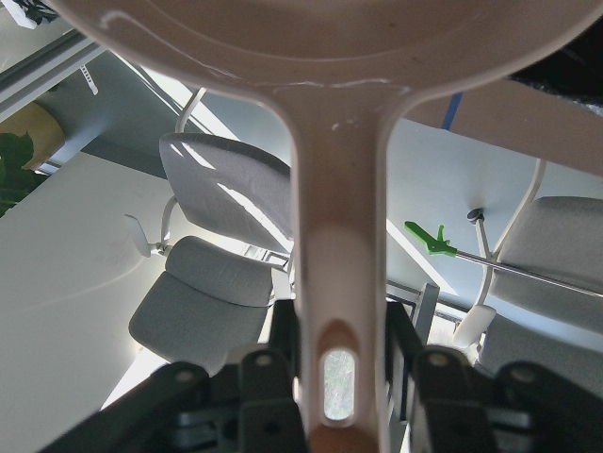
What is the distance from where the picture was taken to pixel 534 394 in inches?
3.80

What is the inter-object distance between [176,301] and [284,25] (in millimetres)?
1349

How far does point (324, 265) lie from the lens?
13.8 centimetres

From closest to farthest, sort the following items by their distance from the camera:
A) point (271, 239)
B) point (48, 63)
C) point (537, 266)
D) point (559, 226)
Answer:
point (48, 63) → point (559, 226) → point (537, 266) → point (271, 239)

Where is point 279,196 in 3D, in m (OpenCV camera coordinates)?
(-0.074, -0.081, 1.234)

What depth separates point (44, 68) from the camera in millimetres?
627

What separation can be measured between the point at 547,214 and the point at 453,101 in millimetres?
632

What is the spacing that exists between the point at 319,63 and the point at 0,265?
1.80m

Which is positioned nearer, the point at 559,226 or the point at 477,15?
the point at 477,15

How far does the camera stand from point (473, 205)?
143.9cm

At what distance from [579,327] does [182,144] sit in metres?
1.19

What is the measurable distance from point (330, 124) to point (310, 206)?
26 mm

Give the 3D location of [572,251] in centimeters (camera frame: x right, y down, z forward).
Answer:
(61.2, 6.0, 99.7)

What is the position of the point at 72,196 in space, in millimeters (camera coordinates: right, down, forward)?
(-949, -116, 1770)

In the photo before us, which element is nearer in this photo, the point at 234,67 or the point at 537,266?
the point at 234,67

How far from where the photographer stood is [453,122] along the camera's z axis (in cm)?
49.1

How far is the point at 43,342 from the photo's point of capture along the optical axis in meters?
1.42

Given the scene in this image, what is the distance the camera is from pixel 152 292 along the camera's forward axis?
4.670 feet

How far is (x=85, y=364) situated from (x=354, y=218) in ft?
4.99

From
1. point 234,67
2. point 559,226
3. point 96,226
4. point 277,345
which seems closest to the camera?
point 277,345

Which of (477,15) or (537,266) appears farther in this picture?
(537,266)

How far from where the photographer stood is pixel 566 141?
46.8cm

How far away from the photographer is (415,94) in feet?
0.45
